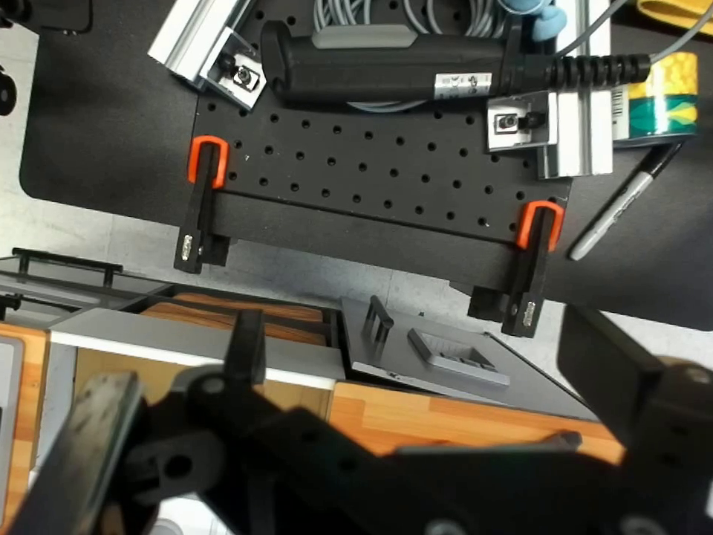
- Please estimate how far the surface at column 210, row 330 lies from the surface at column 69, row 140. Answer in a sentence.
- They're about 30 centimeters apart.
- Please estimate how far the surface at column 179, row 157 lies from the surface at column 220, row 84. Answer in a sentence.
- They're about 8 centimeters apart.
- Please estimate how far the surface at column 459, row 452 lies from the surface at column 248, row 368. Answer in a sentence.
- They're about 5 centimeters apart.
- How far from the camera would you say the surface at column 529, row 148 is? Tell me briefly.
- Roughly 54 centimeters from the viewpoint.
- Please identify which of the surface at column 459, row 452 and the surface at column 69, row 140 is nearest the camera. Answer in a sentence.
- The closer one is the surface at column 459, row 452.
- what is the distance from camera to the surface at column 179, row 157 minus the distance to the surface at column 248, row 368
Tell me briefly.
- Just about 42 centimeters.
